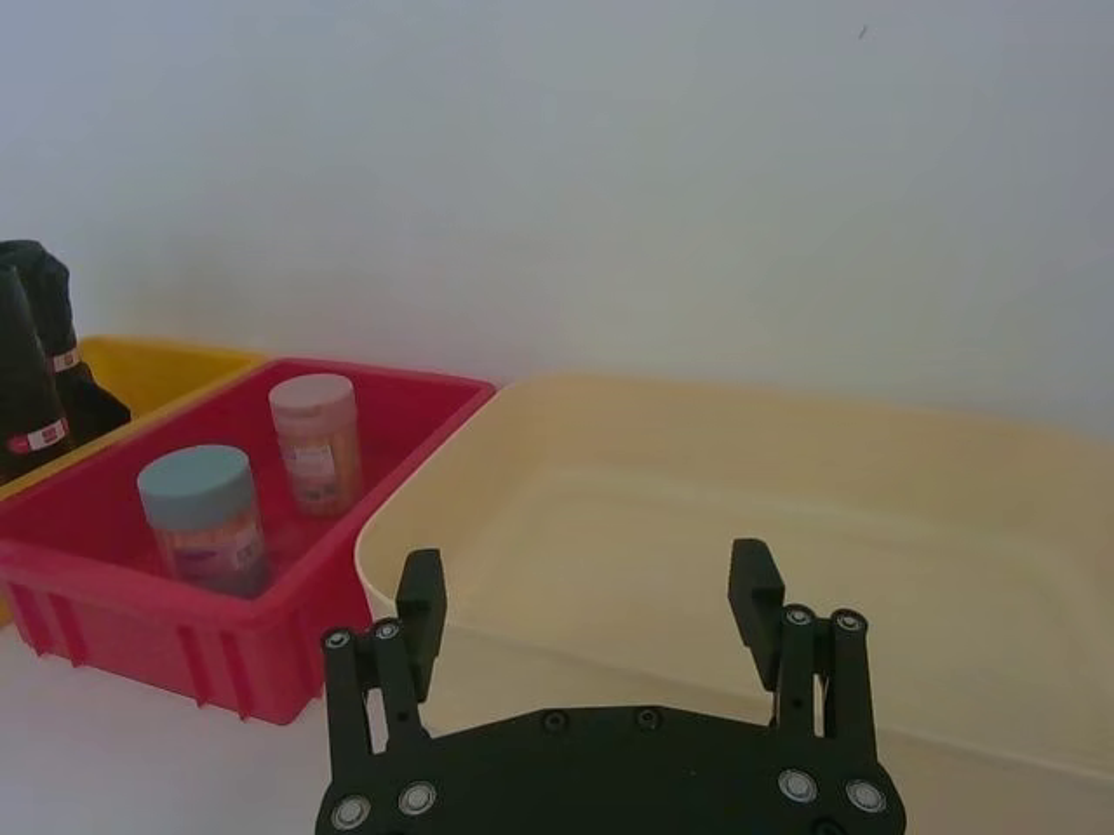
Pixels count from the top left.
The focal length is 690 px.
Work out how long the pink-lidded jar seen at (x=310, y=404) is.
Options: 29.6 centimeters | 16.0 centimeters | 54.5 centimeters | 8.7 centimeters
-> 8.7 centimeters
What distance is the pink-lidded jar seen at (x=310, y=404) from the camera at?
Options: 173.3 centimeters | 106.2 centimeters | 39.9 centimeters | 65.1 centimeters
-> 39.9 centimeters
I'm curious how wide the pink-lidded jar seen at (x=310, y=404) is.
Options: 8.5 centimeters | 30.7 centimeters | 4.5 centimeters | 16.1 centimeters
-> 4.5 centimeters
